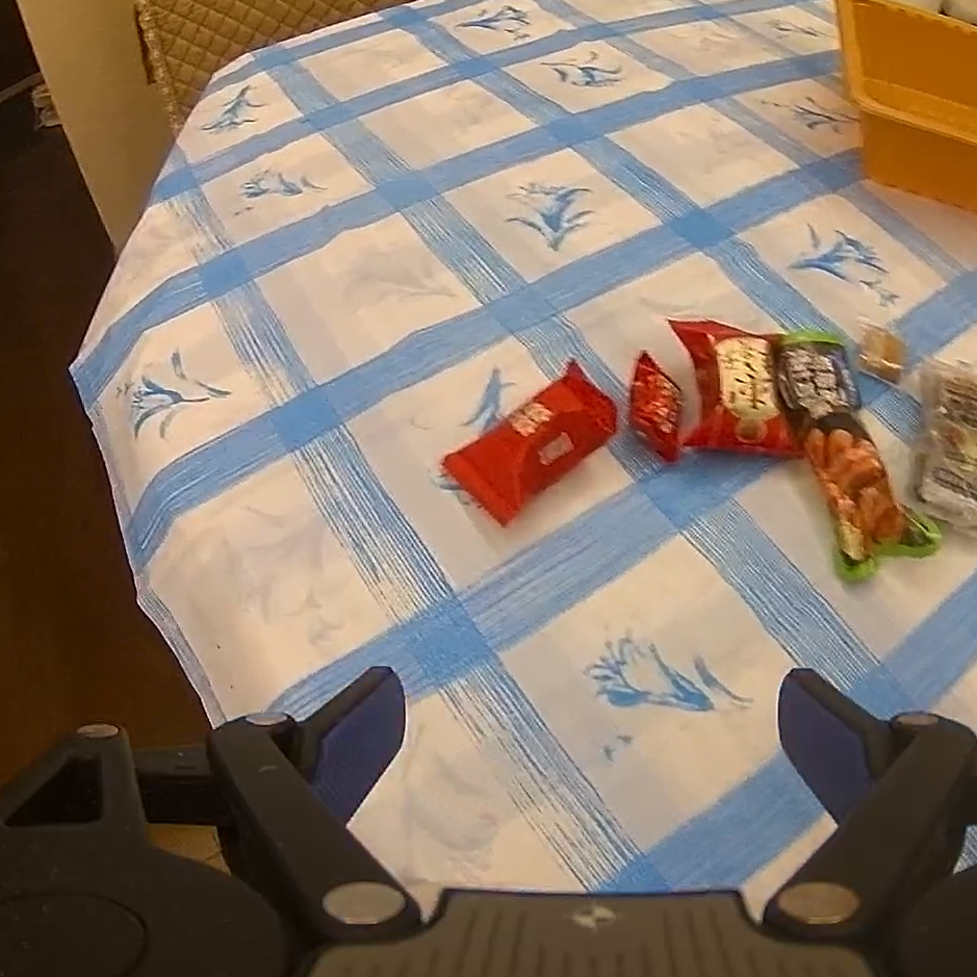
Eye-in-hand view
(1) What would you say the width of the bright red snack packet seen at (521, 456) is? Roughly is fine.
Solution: approximately 3 centimetres
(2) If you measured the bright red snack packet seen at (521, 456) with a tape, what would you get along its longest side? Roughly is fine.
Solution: approximately 6 centimetres
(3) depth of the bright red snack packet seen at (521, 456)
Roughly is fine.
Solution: approximately 29 centimetres
